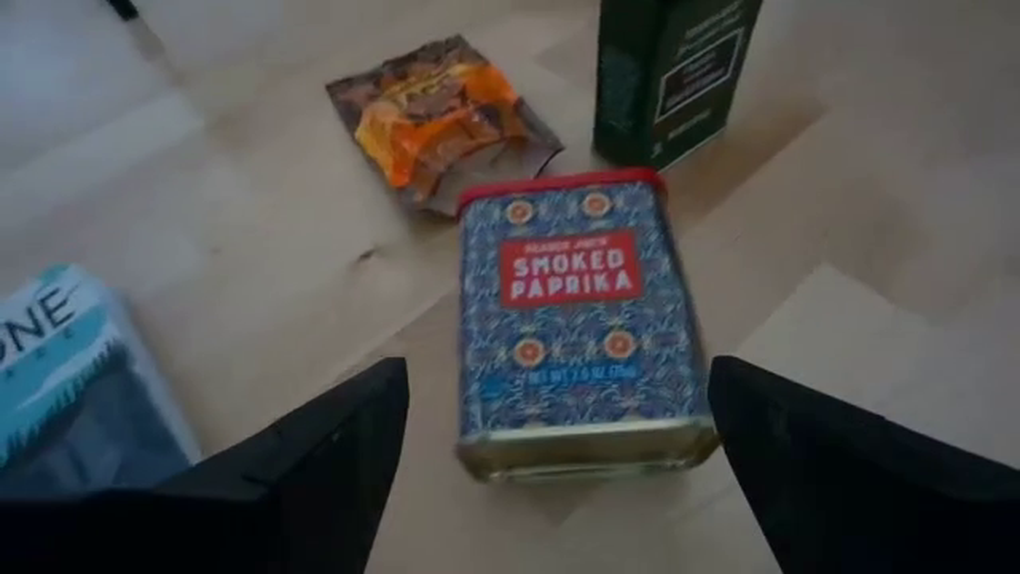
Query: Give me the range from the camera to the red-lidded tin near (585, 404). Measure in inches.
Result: 4.7 in.
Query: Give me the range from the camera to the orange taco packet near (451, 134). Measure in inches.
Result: 8.3 in.
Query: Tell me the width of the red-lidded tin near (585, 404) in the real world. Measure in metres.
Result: 0.060 m.
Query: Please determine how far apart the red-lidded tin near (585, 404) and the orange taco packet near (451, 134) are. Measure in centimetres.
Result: 13.6 cm.
